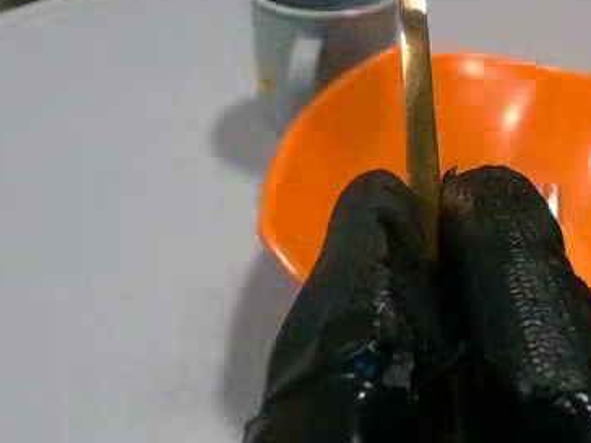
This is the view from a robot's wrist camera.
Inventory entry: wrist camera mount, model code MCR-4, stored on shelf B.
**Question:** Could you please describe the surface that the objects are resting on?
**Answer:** They are resting on a plain, light grey surface that looks like a tabletop.

**Question:** What is the depth value of pixel (176,141)?
**Answer:** approximately 14.3 in

**Question:** Estimate depth: the grey mug at (309,26).
**Answer:** approximately 11.5 in

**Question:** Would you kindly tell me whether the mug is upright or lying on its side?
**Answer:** It is upright.

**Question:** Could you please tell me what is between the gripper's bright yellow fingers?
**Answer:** The fingers are black, not yellow; they hold a thin, shiny, gold-toned strip.

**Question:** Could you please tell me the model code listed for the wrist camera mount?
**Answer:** The model code listed for the wrist camera mount is MCR-4.

